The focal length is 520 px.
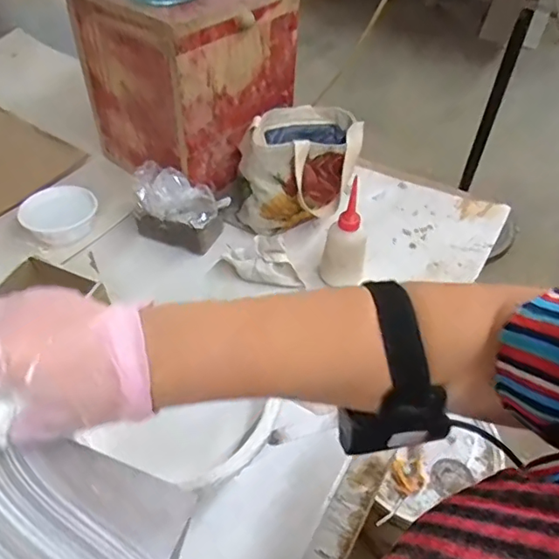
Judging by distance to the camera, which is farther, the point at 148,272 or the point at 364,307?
the point at 148,272

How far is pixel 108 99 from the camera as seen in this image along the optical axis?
0.85 meters

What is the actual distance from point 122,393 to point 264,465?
0.37 m

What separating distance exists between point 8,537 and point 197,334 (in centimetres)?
13.2

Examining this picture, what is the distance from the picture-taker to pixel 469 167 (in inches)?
61.90

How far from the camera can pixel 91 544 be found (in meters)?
0.26

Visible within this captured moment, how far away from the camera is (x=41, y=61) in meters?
1.27

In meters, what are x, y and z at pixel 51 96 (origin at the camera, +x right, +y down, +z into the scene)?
(-0.562, -0.450, 1.285)

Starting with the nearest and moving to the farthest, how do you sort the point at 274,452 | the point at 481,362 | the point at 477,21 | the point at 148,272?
1. the point at 481,362
2. the point at 274,452
3. the point at 148,272
4. the point at 477,21

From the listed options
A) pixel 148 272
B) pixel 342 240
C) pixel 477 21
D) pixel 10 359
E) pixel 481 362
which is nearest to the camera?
pixel 10 359

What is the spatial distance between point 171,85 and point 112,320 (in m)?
0.53

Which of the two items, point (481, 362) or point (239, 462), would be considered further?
point (239, 462)

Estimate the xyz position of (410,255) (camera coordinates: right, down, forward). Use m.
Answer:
(0.212, -0.039, 0.842)

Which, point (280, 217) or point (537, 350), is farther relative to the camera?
point (280, 217)

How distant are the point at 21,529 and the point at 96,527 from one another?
0.115ft

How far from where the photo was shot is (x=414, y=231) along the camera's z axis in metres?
0.87

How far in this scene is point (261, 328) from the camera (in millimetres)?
283

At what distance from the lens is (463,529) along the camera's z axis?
222 mm

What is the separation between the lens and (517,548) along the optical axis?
19.4 centimetres

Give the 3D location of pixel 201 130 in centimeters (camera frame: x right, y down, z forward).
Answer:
(-11.7, -22.3, 78.2)

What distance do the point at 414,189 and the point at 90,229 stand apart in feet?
1.83

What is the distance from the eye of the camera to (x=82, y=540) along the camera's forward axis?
0.26m

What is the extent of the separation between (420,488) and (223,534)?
54.6 cm
